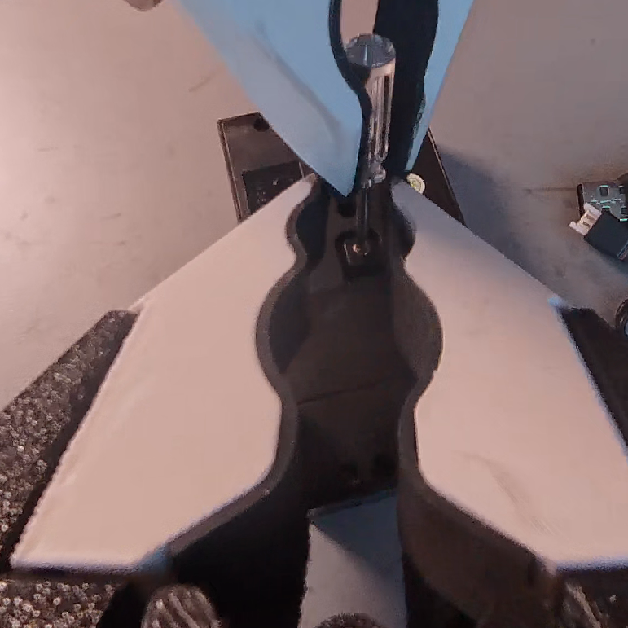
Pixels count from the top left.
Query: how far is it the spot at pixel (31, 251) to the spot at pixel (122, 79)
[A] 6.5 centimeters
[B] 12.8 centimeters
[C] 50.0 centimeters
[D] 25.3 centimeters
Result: A
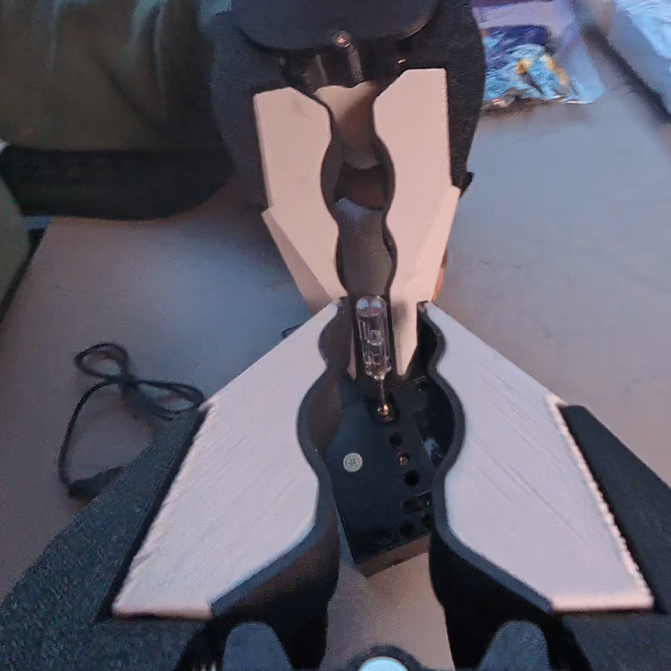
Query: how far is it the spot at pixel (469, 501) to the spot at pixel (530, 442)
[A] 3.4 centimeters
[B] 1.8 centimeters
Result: B
